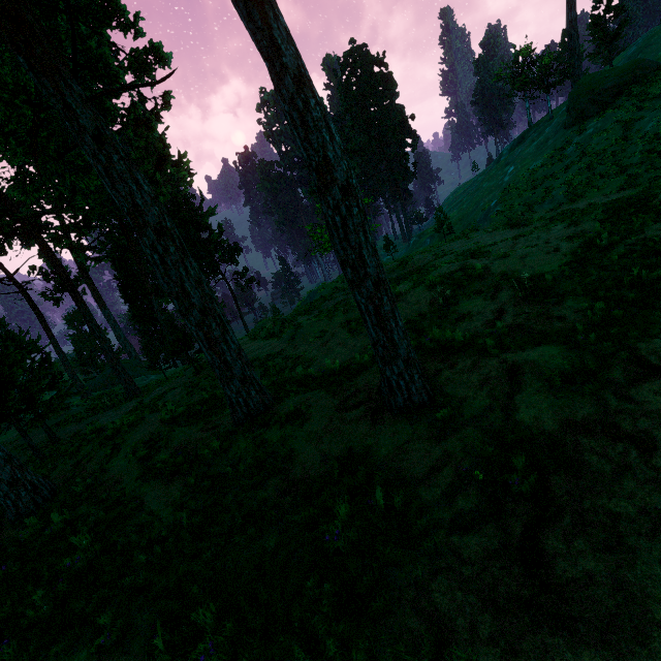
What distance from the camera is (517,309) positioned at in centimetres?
884

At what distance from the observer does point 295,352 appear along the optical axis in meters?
14.3

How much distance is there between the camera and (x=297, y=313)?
28.9 m

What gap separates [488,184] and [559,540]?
45845 millimetres

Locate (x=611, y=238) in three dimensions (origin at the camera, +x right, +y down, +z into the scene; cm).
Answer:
(778, -255, 913)

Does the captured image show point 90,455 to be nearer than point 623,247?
No

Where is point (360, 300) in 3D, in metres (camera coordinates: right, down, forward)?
(0.48, -0.48, 5.24)

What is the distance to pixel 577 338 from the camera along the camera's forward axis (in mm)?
5609

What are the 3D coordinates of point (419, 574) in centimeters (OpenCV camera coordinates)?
(96, 263, 356)

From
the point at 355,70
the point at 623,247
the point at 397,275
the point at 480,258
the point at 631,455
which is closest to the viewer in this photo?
the point at 631,455

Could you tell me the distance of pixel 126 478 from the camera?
8305 millimetres

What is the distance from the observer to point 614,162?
21.0m

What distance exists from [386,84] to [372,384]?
72084mm

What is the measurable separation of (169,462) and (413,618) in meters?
6.24

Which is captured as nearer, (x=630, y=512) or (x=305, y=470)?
(x=630, y=512)

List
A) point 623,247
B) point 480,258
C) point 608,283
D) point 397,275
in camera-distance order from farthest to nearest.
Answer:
point 397,275, point 480,258, point 623,247, point 608,283

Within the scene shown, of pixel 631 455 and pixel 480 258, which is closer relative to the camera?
pixel 631 455

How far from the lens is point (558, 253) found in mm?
10828

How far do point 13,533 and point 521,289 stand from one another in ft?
49.5

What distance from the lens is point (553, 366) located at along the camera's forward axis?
5395 millimetres

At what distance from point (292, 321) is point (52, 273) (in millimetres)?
28667

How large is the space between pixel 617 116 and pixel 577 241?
75.3 feet

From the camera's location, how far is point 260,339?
20.9 m
